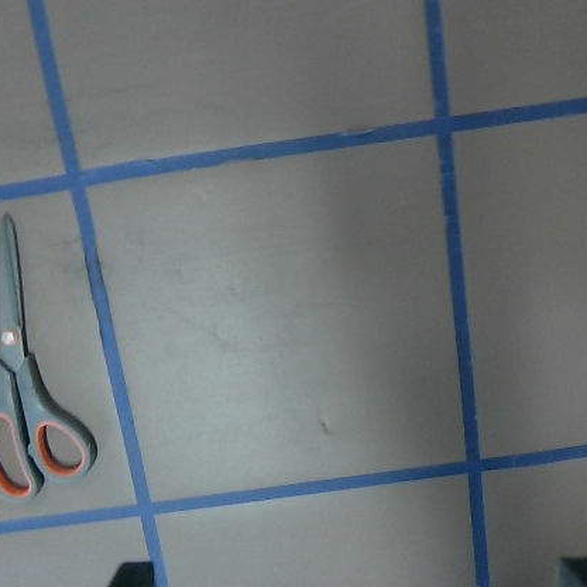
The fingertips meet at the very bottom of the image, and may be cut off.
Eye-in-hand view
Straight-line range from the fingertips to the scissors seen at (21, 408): 0.365 meters.
